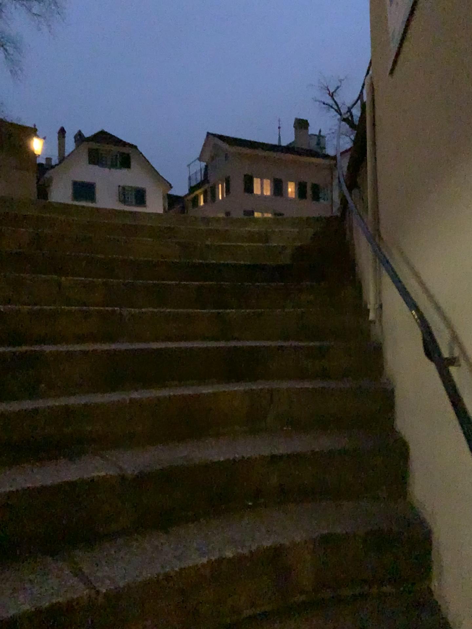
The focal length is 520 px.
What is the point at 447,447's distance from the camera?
1.36 m

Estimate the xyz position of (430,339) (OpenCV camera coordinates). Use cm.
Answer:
(48, 8, 129)

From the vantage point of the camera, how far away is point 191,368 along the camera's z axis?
7.63 ft

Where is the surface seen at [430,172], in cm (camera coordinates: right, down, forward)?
(55, -38, 148)

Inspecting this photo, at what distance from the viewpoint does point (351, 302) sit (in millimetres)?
3027

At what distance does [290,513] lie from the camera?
161 centimetres

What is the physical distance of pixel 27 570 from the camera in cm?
124

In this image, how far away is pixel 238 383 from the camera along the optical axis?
222cm

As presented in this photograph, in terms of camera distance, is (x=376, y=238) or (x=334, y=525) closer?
(x=334, y=525)

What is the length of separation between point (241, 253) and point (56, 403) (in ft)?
6.55

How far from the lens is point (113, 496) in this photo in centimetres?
154

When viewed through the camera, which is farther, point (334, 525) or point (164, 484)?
point (164, 484)

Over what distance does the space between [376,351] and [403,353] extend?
56 cm

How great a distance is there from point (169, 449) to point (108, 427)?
27 cm

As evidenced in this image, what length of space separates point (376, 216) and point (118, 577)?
178 cm

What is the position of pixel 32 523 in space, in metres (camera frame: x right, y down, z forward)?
(-0.54, 0.58, 1.40)

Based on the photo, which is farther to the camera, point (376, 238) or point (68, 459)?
point (376, 238)

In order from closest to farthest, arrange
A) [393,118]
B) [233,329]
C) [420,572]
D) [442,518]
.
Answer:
[442,518] → [420,572] → [393,118] → [233,329]

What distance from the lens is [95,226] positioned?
360 cm

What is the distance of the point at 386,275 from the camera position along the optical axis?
2256mm

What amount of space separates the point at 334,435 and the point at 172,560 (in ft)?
2.82

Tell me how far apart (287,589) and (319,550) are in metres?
0.14

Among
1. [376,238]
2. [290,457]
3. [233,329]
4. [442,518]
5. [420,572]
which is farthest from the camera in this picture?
[233,329]
